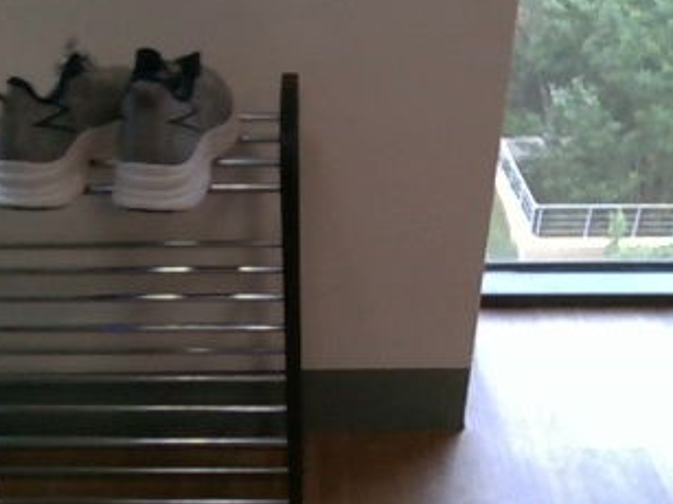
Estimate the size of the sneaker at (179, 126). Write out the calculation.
Actual size ≈ 14.3 cm
Edges: (170, 208), (187, 55)
Size in pixels = √((187 - 170)² + (208 - 55)²) = 154 px
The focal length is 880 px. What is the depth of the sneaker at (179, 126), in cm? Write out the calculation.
Distance from the camera = focal length · actual size / size in pixels = 880 · 14.3 / 154 = 81.7 cm
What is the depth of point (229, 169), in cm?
95.1
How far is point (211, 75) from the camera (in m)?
0.828
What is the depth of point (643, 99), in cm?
141.1
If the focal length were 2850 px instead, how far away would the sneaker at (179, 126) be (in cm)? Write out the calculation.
Distance from the camera = focal length · actual size / size in pixels = 2850 · 14.3 / 154 = 264.6 cm
